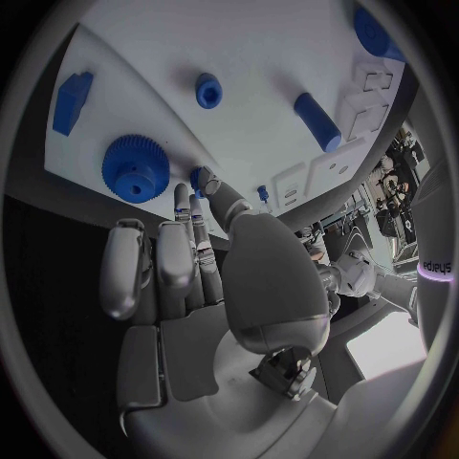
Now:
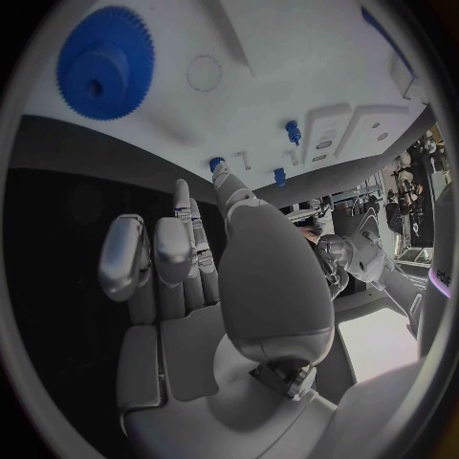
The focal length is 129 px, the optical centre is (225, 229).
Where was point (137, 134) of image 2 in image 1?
[153, 206]
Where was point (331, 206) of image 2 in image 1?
[321, 230]
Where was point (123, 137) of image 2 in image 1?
[143, 207]
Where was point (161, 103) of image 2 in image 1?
[171, 190]
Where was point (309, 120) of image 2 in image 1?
[274, 182]
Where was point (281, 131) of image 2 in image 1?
[254, 193]
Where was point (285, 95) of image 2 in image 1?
[252, 174]
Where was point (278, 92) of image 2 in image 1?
[247, 173]
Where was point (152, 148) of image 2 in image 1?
[163, 214]
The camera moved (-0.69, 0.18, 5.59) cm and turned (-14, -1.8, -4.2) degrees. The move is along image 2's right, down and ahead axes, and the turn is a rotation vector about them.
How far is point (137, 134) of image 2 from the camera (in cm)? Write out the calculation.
Same point in image 1: (153, 206)
Lens distortion: too large to triangulate
Depth by eye ≈ 8.8 cm
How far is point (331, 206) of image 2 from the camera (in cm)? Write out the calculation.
Same point in image 1: (321, 230)
Lens distortion: too large to triangulate
Depth by eye ≈ 102.0 cm
